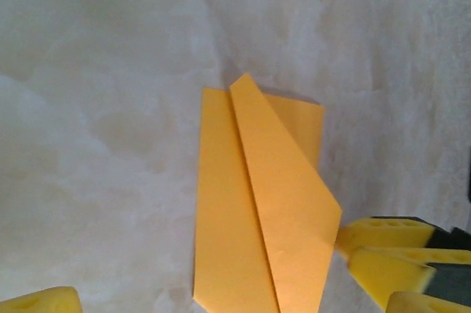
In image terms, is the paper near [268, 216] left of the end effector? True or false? false
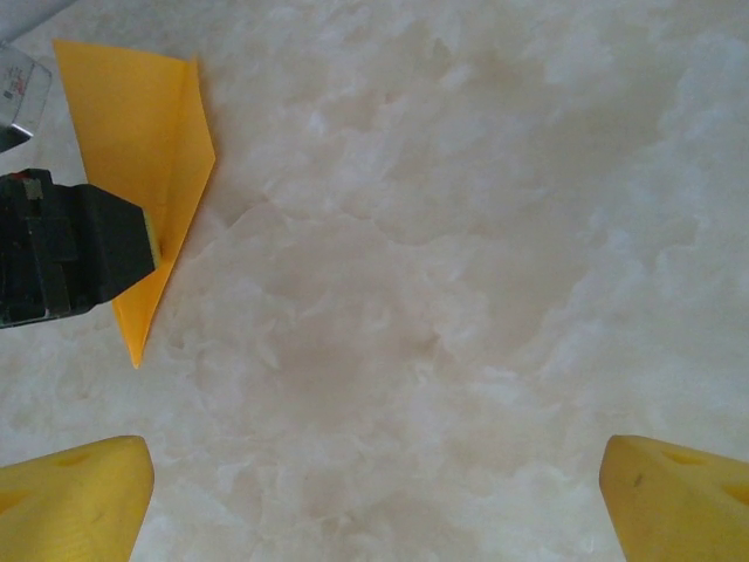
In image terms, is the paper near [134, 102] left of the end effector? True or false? true
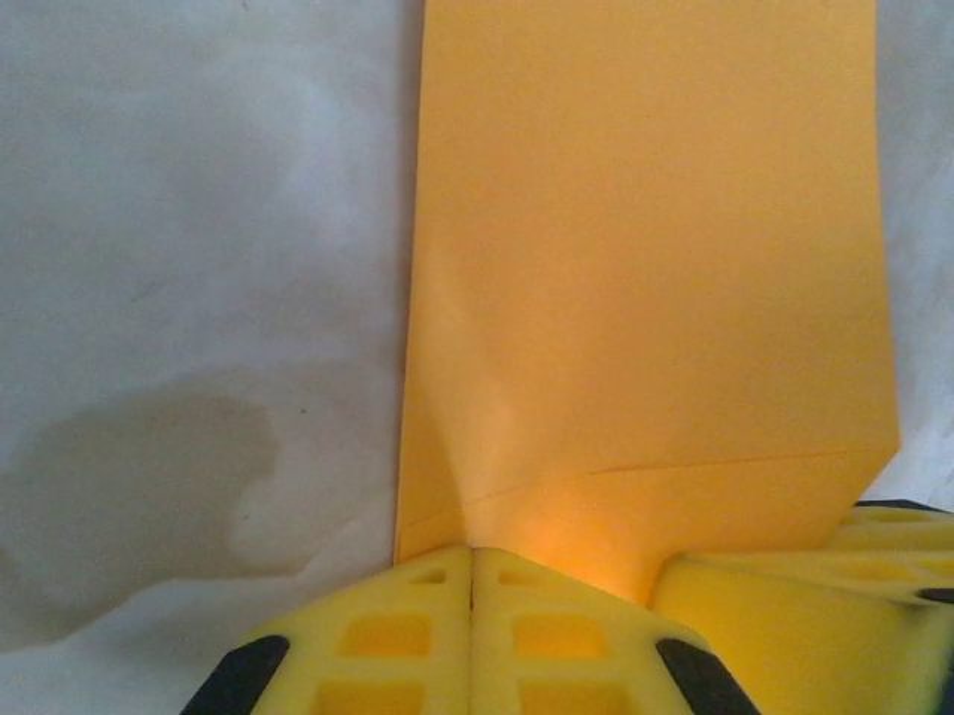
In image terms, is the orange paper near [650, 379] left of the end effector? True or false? false
